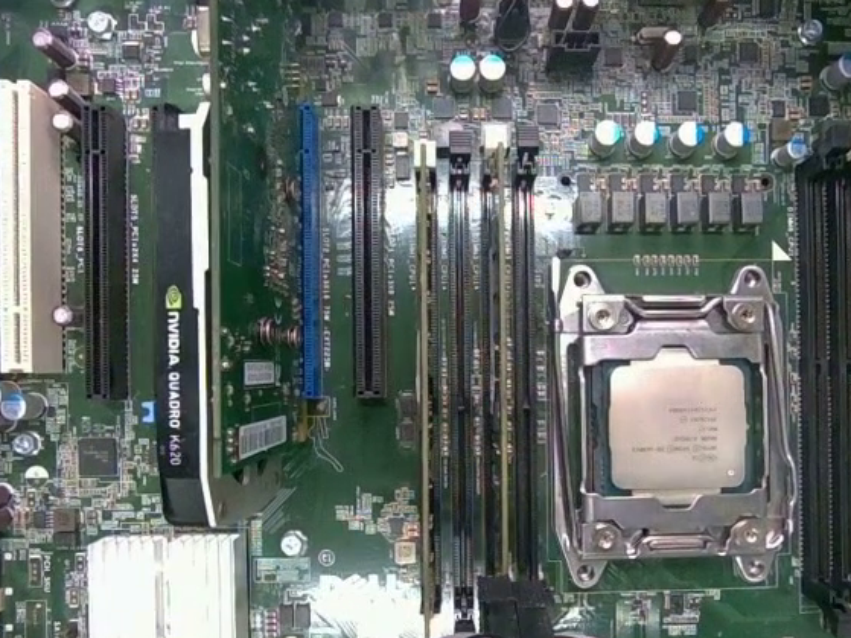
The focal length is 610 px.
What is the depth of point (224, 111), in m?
0.123
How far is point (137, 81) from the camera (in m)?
0.190
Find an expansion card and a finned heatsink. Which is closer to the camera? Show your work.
Expansion card: pixel (178, 305), depth ≈ 12.2 cm
Finned heatsink: pixel (162, 606), depth ≈ 18.0 cm
Depths: 12.2 < 18.0
Answer: expansion card
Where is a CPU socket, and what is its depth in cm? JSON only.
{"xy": [675, 427], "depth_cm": 18.8}
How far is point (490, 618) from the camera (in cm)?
13.5
